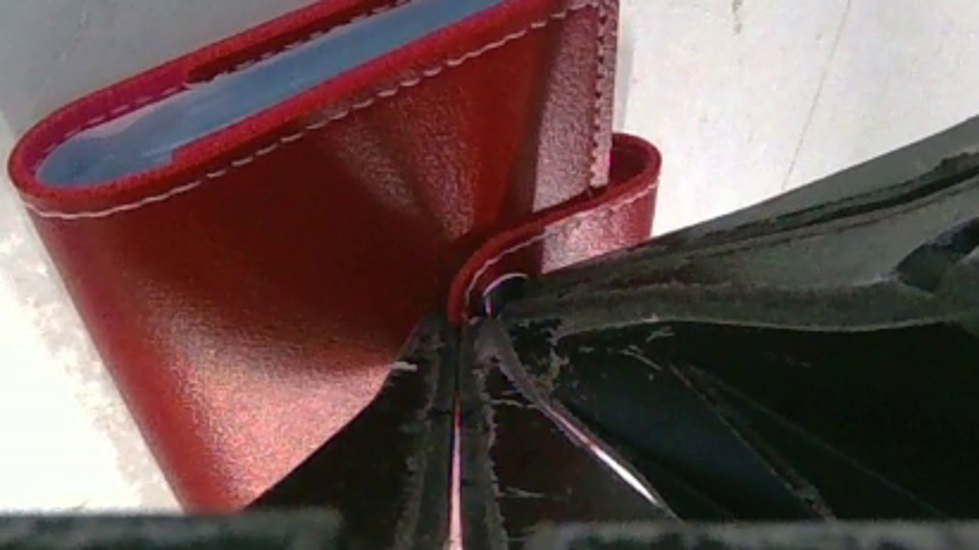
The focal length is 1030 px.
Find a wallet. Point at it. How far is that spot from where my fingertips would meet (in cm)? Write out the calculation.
Where the fingertips would meet: pixel (458, 342), depth ≈ 14.9 cm
Wallet: pixel (296, 191), depth ≈ 12.0 cm
Ahead = object depth - fingertip depth = 12.0 - 14.9 = -2.9 cm
Right of the fingertips ≈ -1.9 cm
Down from the fingertips ≈ -2.1 cm
Straight-line distance = √(ahead² + right² + down²) = √((-2.9)² + (-1.9)² + (-2.1)²) = 4.1 cm
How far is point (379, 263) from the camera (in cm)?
13.4
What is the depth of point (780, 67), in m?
0.19
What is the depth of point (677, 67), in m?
0.17
